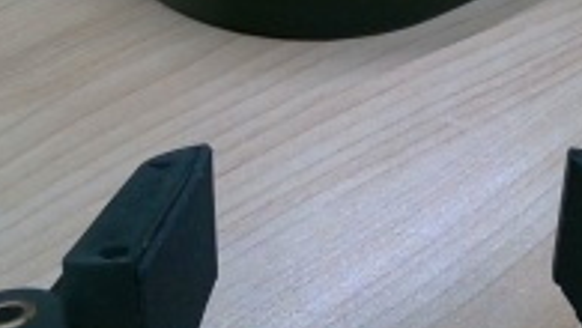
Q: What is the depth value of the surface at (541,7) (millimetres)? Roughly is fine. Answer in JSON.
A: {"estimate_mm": 220}
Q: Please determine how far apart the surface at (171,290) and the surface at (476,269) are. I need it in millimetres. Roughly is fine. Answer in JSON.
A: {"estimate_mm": 93}
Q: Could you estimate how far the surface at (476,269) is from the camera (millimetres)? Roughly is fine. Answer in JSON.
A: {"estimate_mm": 152}
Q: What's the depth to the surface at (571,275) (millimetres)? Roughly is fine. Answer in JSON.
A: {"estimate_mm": 96}
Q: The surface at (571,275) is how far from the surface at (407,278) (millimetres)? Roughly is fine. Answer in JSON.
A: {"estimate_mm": 57}
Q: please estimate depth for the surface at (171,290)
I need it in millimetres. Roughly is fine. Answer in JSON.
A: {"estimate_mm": 81}
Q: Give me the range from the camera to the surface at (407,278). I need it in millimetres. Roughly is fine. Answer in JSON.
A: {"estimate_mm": 151}
